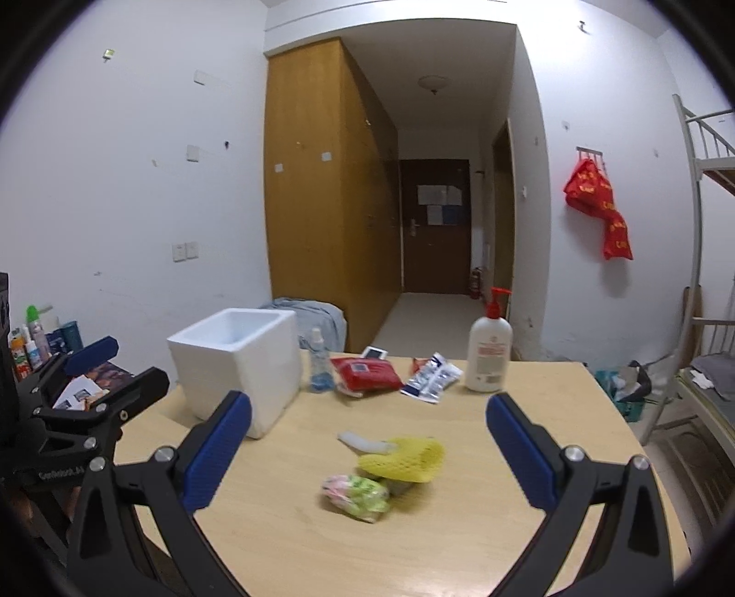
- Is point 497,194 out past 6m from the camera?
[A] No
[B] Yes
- [A]
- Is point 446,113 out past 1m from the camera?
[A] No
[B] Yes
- [B]
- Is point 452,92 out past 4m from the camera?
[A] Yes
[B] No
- [B]
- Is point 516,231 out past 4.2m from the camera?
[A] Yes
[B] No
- [B]
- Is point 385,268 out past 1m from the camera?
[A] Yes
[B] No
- [A]
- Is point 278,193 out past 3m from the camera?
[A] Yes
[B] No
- [B]
